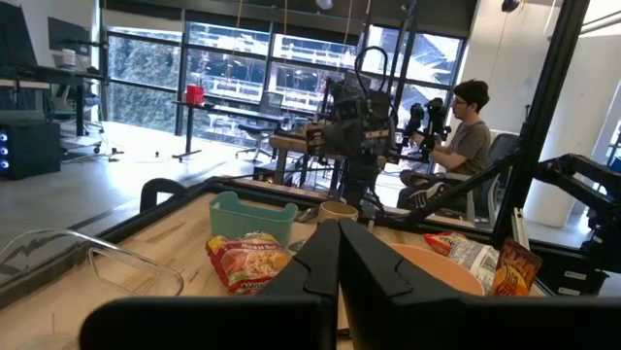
[request] Up or down in my own frame, to aim at the red noodle packet at pixel <248, 261>?
[reply] down
[request] how far is the red noodle packet at pixel <248, 261> in front of gripper along the direction its pointing
Roughly is fine.
[reply] 26 cm
[request] Does the end effector have to travel left to line up with the red noodle packet at pixel <248, 261>?
[reply] yes
